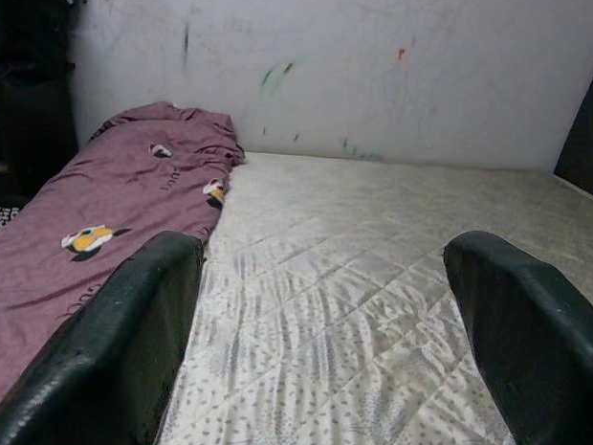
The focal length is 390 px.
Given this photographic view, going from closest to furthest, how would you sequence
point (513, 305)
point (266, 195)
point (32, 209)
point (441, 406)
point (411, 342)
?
point (513, 305), point (441, 406), point (411, 342), point (32, 209), point (266, 195)

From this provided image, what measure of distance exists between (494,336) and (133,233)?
797 millimetres

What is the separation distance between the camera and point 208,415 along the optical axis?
479 mm

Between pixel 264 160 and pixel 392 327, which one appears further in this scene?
pixel 264 160

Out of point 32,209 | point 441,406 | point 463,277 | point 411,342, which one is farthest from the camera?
point 32,209

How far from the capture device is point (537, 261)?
7.7cm

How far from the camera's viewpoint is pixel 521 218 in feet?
3.580

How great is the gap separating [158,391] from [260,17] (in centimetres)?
132.6

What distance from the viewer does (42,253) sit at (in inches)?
28.35

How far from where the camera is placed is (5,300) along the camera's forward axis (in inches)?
23.74

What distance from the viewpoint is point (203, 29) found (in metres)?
1.216

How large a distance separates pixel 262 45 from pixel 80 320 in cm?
132.6

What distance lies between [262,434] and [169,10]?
1.209 m

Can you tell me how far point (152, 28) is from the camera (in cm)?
120.4

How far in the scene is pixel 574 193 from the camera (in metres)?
1.315

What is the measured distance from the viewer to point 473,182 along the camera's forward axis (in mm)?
1319

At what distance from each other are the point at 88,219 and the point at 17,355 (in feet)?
1.234

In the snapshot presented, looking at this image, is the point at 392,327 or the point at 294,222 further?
the point at 294,222

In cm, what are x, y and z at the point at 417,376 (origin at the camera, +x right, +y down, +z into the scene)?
(17.4, 22.1, 56.1)

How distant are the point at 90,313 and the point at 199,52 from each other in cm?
133.7

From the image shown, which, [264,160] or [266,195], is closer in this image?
[266,195]

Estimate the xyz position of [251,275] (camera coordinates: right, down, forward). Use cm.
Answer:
(-8.6, 10.0, 73.9)

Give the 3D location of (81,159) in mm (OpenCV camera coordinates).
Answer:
(-576, -169, 1042)
